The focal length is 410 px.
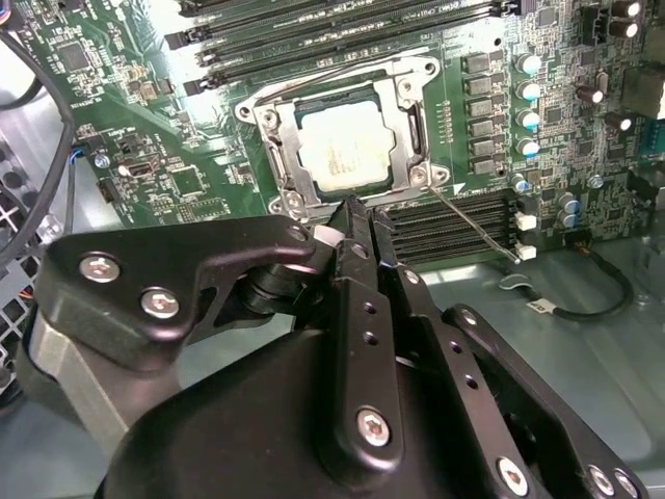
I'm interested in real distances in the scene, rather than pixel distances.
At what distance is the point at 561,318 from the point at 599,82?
11.6 cm

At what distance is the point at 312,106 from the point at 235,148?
49 mm

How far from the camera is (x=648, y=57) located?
0.605 feet

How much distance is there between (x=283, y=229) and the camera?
0.358 feet

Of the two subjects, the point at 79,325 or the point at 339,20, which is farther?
the point at 339,20

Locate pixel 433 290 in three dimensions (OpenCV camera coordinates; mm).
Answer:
(63, 26, 253)

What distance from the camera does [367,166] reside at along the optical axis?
0.709 feet

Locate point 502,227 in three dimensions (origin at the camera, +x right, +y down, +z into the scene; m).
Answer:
(0.098, -0.012, 0.235)

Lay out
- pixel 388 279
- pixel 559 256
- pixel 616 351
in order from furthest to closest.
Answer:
pixel 559 256
pixel 616 351
pixel 388 279

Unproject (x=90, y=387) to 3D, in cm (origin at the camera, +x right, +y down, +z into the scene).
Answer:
(-3.7, 2.2, 6.4)

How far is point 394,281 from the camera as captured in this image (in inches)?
4.73

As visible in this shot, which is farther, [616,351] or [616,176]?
[616,176]

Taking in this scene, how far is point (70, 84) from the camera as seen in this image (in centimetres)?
20.7

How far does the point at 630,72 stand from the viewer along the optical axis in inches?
7.51

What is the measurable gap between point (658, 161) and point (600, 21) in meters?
0.08

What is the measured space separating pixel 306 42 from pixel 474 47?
78 millimetres

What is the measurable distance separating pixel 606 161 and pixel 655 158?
0.075 ft

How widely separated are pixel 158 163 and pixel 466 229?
0.18 meters

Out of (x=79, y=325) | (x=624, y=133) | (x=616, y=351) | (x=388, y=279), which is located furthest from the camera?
(x=624, y=133)

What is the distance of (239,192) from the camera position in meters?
0.23

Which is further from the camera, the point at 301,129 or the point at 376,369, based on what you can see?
the point at 301,129

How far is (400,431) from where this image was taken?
64 mm

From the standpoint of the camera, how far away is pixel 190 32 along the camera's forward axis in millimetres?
188
